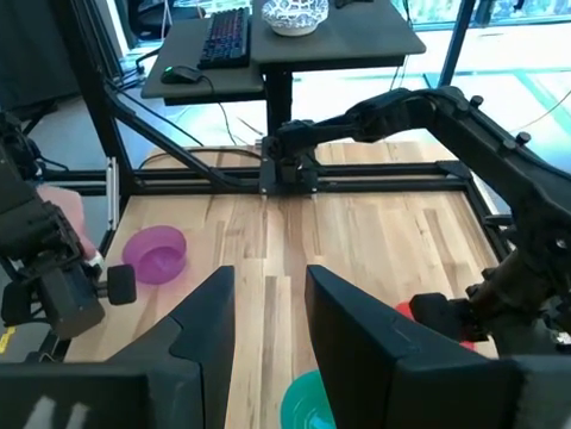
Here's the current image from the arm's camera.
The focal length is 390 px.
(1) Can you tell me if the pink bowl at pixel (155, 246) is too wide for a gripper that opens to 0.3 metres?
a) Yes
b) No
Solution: b) No
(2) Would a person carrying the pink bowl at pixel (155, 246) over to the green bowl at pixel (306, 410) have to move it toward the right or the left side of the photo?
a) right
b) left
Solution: a) right
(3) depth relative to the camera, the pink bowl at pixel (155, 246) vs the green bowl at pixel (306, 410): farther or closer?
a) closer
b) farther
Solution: b) farther
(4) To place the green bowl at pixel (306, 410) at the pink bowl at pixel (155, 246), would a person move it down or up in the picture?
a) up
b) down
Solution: a) up
